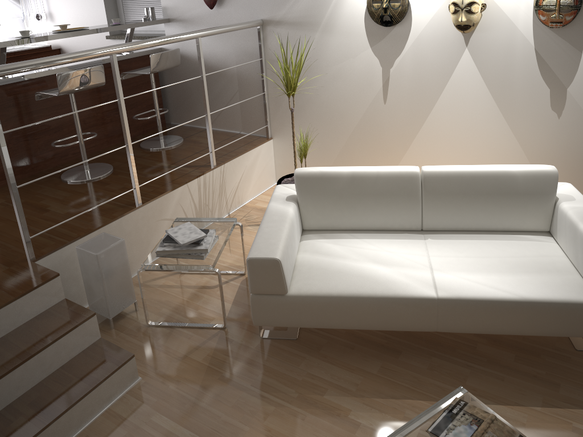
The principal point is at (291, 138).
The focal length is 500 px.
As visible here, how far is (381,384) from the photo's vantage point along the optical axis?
7.58 feet

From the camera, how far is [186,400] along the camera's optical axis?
2.30 meters

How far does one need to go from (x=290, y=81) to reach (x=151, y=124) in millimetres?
1992

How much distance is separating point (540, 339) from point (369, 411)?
0.99 metres

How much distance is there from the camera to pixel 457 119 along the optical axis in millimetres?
3550

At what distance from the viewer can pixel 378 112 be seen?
3866 mm

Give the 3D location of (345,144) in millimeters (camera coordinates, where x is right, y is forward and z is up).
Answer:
(445, 4121, -50)

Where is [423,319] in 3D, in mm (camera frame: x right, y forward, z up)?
(617, 2325, -843)

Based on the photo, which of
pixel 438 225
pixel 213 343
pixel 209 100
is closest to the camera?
pixel 213 343

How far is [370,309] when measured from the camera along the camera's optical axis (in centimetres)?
234

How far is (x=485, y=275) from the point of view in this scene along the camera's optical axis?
240 centimetres

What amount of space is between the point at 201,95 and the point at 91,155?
3.75 ft

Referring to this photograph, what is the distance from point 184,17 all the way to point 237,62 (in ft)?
2.31

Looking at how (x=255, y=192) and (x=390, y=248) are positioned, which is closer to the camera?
(x=390, y=248)

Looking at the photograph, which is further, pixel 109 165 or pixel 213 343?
pixel 109 165

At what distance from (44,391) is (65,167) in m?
2.24

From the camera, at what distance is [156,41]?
10.7 ft

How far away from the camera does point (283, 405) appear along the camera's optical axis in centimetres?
224

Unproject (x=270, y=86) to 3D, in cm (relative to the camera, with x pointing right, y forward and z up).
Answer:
(-19, 436, 46)

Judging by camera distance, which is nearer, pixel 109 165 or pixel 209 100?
pixel 109 165

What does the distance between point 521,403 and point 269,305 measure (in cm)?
119

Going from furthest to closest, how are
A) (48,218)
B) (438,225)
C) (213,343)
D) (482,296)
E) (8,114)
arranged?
(8,114)
(48,218)
(438,225)
(213,343)
(482,296)

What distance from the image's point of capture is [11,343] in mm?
2296
